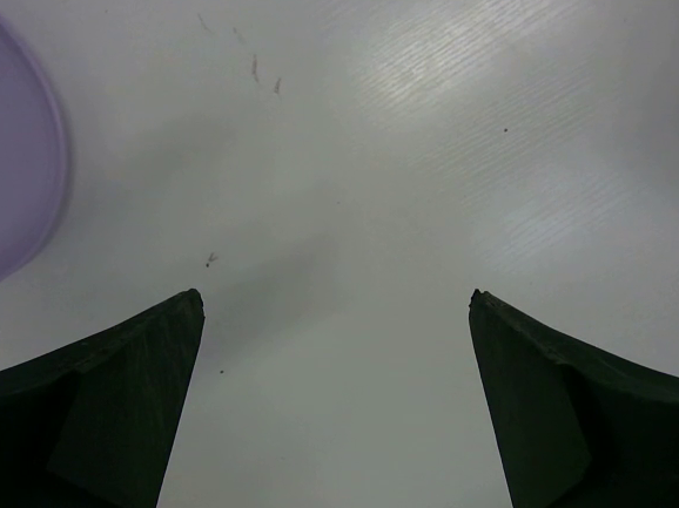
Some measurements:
(1) Looking at this photo, what's the depth of the spot at pixel (529,330)? Answer in mm.
Solution: around 106 mm
(2) Could you work out the distance between the spot at pixel (28,198) and the spot at pixel (575,202)? Answer in mm.
Solution: around 369 mm
(3) Estimate depth: the spot at pixel (28,198). Answer in mm.
Solution: around 299 mm
(4) is the spot at pixel (215,74) behind the spot at pixel (429,305) depth-wise
Solution: nope
(5) what is distance of the spot at pixel (204,377) to the camera
Answer in mm.
Solution: around 348 mm
(6) need distance the spot at pixel (215,74) to the spot at pixel (429,305)
Answer in mm.
Solution: around 215 mm
(7) How far are the spot at pixel (355,166) and the spot at pixel (529,330) from each other? Answer in mm.
Solution: around 219 mm
(8) Report the depth value at the spot at pixel (355,166). Answer in mm.
Solution: around 308 mm
